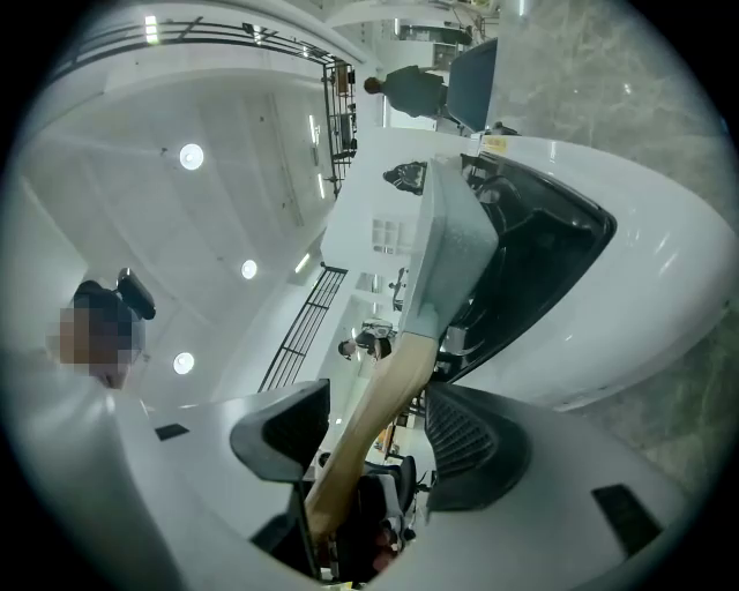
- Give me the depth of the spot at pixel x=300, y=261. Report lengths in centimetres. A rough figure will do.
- Roughly 647 centimetres.
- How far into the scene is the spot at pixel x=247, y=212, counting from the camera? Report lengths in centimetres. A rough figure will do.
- Around 444 centimetres.
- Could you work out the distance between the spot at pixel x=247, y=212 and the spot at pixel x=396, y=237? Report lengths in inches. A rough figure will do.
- I get 182 inches.
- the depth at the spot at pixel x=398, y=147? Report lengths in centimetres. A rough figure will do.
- Roughly 266 centimetres from the viewpoint.
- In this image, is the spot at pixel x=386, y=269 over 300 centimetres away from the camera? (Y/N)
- Y
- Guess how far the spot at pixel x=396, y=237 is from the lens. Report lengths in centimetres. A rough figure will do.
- I'd estimate 417 centimetres.
